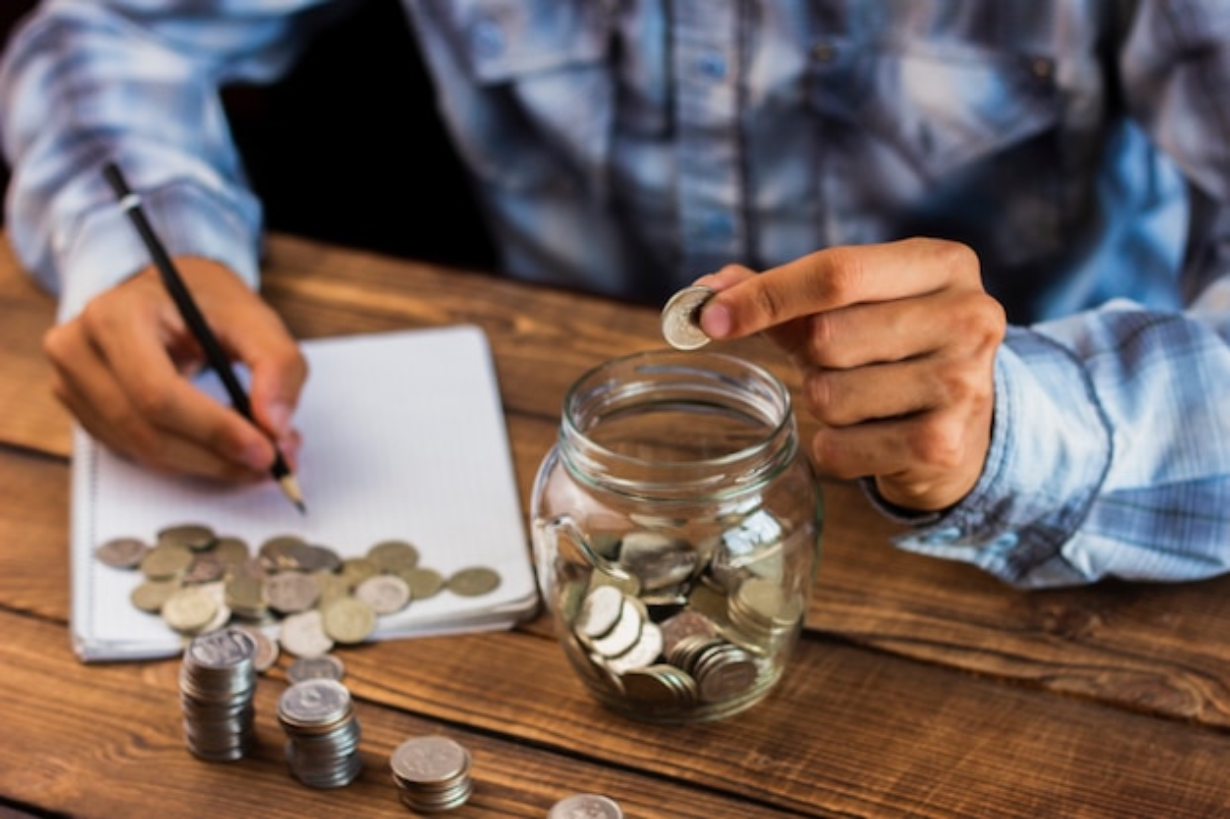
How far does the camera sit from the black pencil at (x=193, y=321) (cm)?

91.9 cm

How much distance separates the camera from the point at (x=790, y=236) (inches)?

45.8 in

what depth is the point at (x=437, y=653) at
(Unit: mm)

813 mm

